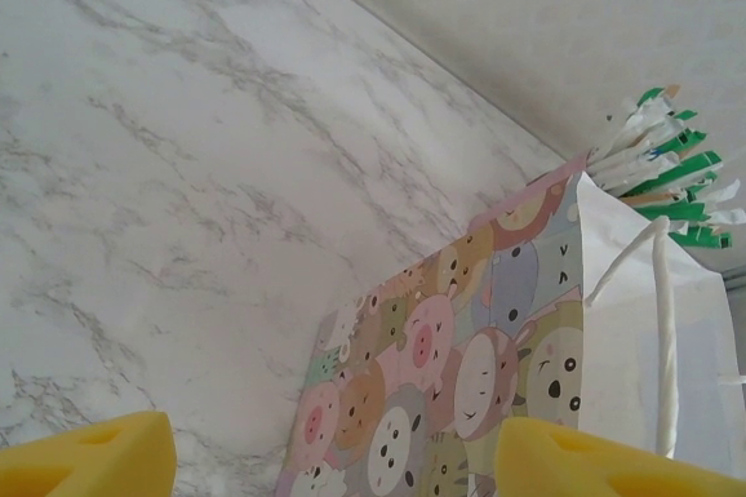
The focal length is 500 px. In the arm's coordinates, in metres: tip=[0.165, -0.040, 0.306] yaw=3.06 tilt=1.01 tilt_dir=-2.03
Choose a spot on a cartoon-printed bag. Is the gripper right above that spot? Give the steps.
Cartoon-printed bag: at (466, 342)
Spot straight below the gripper: (110, 472)
Gap right in the image ≈ 0.136 m
Gap up in the image ≈ 0.064 m
Image right, in the arm's axes = (cos(yaw), sin(yaw)) = (cos(3.06), sin(3.06)) = (-0.997, 0.082)
Image up, in the arm's axes = (-sin(yaw), cos(yaw)) = (-0.082, -0.997)
Move = gap right × image right + gap up × image up = 0.136 × (-0.997, 0.082) + 0.064 × (-0.082, -0.997) = (-0.141, -0.053) m
Target = tip + move = (0.165, -0.040) + (-0.141, -0.053) = (0.024, -0.093) m
Length of the move = √((-0.141)² + (-0.053)²) = 0.151 m
Lined up (within 0.02 m)? 0.151 ≥ 0.02, so no
